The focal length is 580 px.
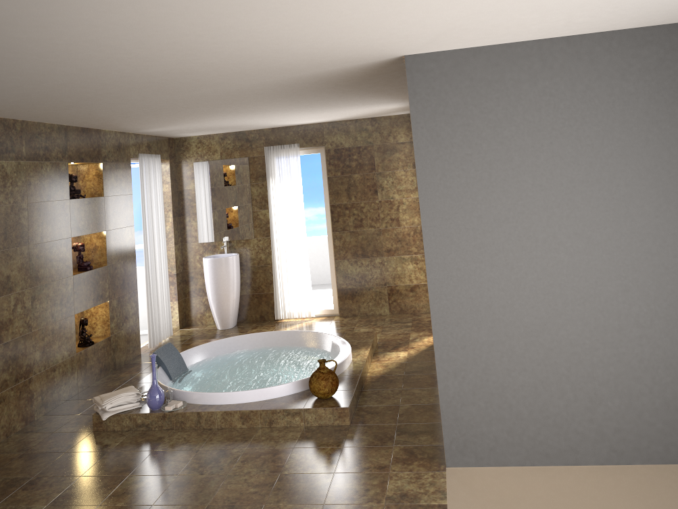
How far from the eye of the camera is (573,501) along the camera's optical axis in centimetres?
338

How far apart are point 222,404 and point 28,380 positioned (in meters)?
1.69

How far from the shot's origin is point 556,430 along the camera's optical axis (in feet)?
12.2

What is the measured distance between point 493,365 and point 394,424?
1082mm

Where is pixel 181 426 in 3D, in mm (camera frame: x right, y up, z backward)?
(-1179, -1246, -4788)

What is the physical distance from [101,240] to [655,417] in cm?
514

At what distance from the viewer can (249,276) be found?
793cm

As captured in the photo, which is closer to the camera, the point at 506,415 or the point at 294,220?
the point at 506,415

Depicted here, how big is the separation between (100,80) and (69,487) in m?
2.54

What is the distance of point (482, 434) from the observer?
149 inches

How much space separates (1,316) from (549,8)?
15.0 ft

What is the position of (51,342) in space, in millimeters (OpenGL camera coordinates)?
(-2516, -740, -5426)

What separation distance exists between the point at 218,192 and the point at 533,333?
5170 millimetres

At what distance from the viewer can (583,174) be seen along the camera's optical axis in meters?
3.47

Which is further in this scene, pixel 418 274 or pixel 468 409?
pixel 418 274

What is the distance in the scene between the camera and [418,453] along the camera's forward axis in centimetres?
405

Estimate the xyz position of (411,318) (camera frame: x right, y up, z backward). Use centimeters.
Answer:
(87, -75, -740)

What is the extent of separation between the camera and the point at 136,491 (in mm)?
3942

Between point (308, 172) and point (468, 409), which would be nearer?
point (468, 409)

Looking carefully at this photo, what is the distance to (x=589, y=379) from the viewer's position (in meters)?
3.64

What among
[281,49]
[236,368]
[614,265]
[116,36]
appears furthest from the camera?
[236,368]

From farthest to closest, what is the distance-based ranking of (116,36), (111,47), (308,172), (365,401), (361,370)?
1. (308,172)
2. (361,370)
3. (365,401)
4. (111,47)
5. (116,36)

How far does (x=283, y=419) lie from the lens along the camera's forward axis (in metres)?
4.65
